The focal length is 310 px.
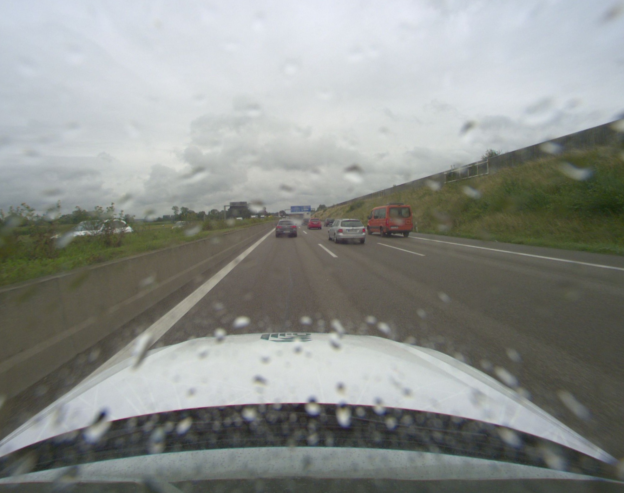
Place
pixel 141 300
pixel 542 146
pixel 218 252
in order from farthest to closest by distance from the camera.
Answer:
1. pixel 542 146
2. pixel 218 252
3. pixel 141 300

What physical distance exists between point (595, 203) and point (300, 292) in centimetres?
1989

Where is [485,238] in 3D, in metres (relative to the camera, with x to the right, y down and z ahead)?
(11.20, -0.61, 21.51)

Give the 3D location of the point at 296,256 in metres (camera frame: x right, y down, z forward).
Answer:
(-0.68, 0.37, 12.17)

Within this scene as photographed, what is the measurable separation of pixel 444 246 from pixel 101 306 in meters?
15.5

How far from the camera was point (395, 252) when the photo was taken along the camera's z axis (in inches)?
533

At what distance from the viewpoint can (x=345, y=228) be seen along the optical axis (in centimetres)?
1667

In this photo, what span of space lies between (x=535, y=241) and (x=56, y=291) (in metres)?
20.4

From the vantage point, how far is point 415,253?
1312 cm

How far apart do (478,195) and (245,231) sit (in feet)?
83.4

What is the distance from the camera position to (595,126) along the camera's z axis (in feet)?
87.3

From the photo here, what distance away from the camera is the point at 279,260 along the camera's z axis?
36.1 ft

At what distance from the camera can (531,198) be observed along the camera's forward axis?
2369cm

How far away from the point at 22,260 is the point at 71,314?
8.44 ft

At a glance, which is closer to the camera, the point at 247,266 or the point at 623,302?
the point at 623,302

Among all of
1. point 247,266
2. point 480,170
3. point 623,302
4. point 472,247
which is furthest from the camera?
point 480,170

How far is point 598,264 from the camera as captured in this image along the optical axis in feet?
33.6

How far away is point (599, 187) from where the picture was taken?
18131 millimetres

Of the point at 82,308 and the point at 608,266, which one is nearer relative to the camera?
the point at 82,308

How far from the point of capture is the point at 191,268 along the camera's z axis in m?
7.65

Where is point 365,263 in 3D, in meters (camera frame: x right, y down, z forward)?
(1.68, 0.51, 10.39)

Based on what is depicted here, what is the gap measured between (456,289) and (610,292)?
111 inches
